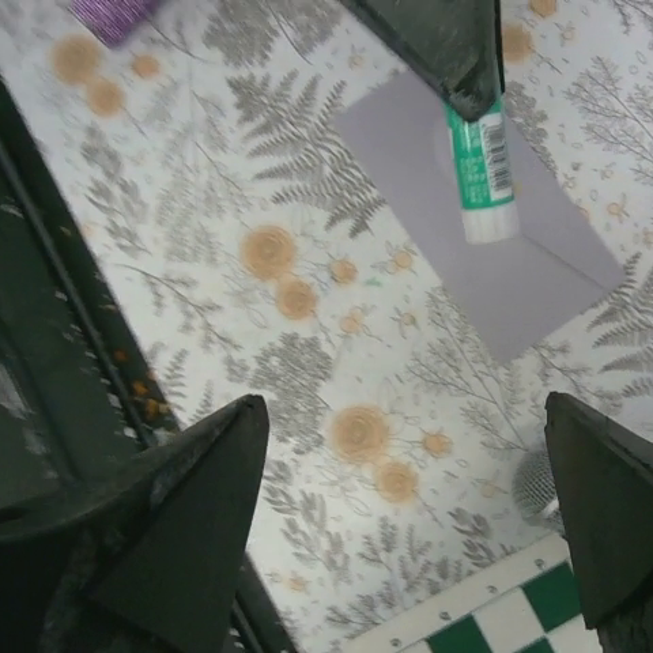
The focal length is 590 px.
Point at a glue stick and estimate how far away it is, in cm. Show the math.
Pixel: (476, 136)
Edge pixels: (476, 121), (493, 241)
Apparent size = sqrt((493 - 476)^2 + (241 - 121)^2) = 121 px
Actual size ≈ 4.1 cm
Depth = focal length * actual size / apparent size = 590 * 4.1 / 121 = 20.0 cm
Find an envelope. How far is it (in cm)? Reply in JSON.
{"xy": [524, 282], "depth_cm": 42.0}
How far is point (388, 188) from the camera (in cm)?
42.9
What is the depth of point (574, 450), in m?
0.12
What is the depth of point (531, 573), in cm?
40.0
